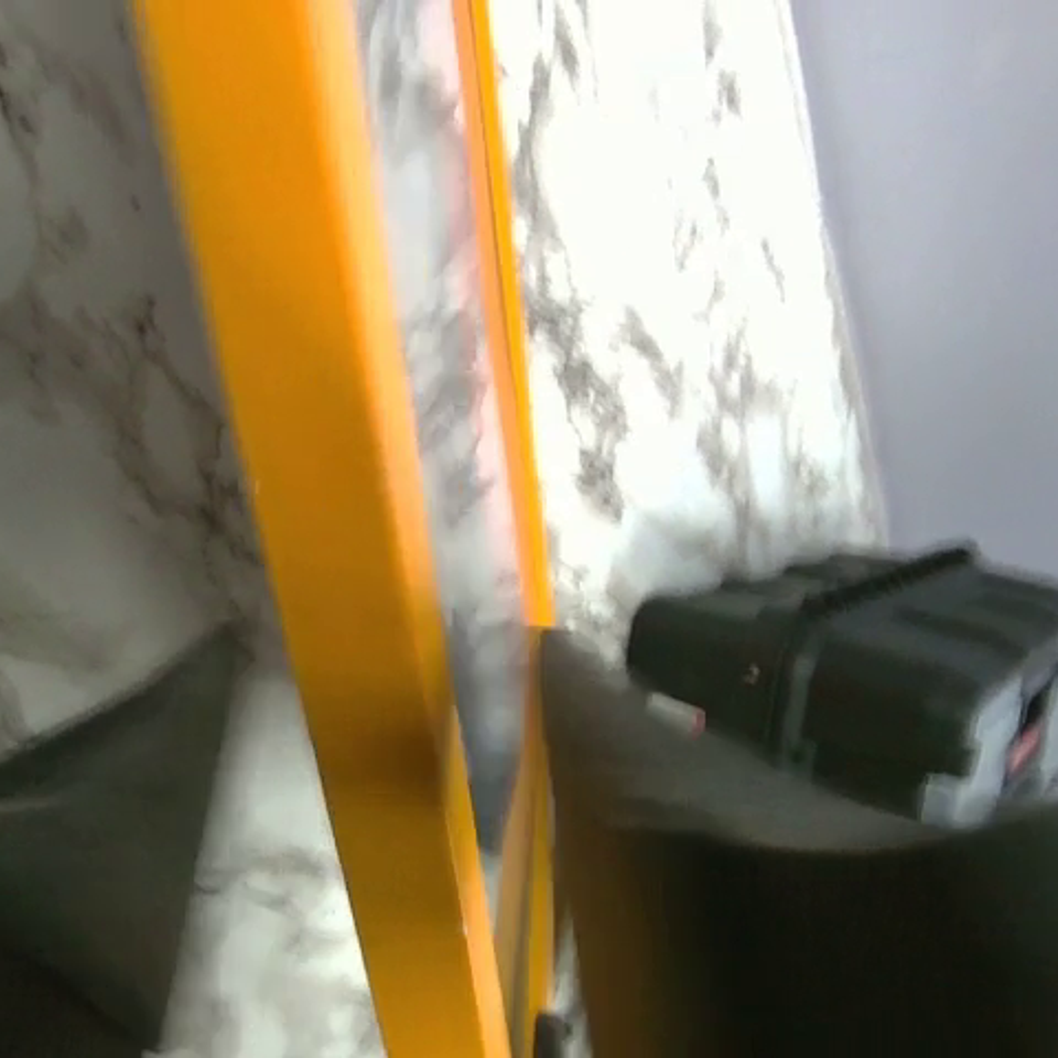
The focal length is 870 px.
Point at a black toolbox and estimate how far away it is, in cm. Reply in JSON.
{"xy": [867, 662], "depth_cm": 48.0}
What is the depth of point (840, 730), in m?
0.483
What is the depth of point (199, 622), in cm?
34.8
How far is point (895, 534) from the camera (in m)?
0.957
